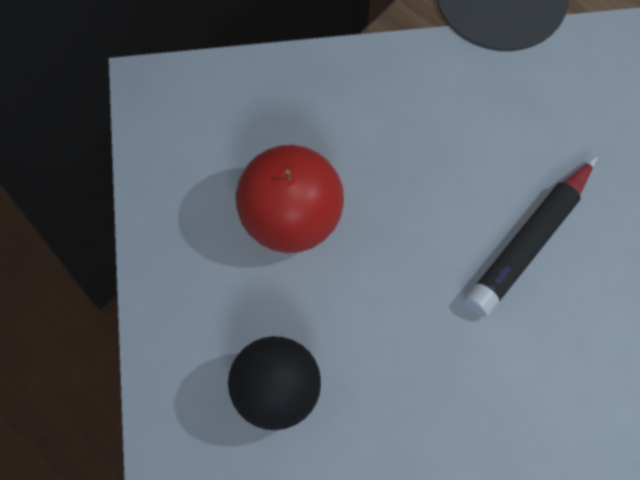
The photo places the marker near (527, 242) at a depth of 62.5 cm.
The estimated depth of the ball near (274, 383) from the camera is 55.5 cm.
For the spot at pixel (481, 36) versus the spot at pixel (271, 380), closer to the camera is the spot at pixel (271, 380).
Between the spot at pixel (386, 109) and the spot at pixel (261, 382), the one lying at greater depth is the spot at pixel (386, 109).
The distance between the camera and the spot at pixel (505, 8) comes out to 70.5 cm.
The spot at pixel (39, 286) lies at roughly 153.6 cm from the camera.
